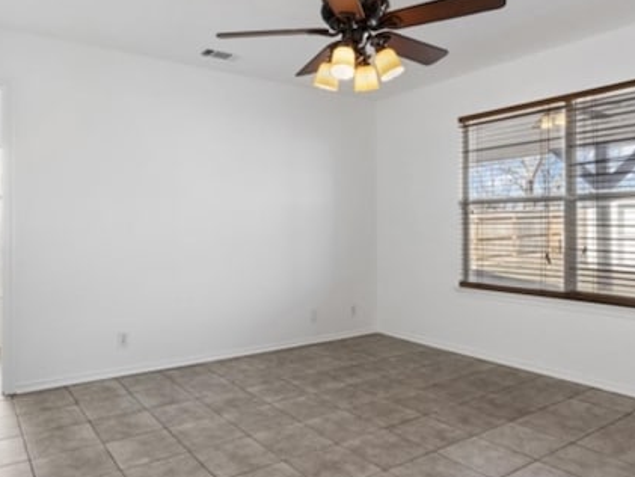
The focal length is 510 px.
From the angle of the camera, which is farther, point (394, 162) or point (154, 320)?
point (394, 162)

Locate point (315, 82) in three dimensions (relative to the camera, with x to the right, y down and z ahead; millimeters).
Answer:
(-13, -882, 2847)

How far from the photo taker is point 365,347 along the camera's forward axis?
16.5 ft

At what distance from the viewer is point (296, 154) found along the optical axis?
5.07m

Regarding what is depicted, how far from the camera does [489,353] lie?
4635 mm

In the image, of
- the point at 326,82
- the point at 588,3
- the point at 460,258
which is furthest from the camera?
the point at 460,258

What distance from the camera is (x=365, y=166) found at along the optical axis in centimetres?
562

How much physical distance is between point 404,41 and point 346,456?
2212mm

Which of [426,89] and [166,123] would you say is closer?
[166,123]

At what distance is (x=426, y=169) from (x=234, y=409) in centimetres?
306

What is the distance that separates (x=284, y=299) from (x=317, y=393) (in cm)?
143

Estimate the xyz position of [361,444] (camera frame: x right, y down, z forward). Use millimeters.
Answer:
(237, 1145, 2858)

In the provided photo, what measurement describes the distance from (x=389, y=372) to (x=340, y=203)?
1927mm

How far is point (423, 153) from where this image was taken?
5.19 meters

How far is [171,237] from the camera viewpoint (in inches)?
167

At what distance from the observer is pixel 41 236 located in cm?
362

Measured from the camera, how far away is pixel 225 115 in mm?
4546

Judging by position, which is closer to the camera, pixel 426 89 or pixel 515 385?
pixel 515 385

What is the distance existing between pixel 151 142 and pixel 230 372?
2014 millimetres

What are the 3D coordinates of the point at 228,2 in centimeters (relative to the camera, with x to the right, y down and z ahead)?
(-56, -149, 313)

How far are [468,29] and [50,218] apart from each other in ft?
11.0

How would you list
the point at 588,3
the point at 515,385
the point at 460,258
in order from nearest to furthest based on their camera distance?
the point at 588,3
the point at 515,385
the point at 460,258

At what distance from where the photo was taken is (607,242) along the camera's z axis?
154 inches
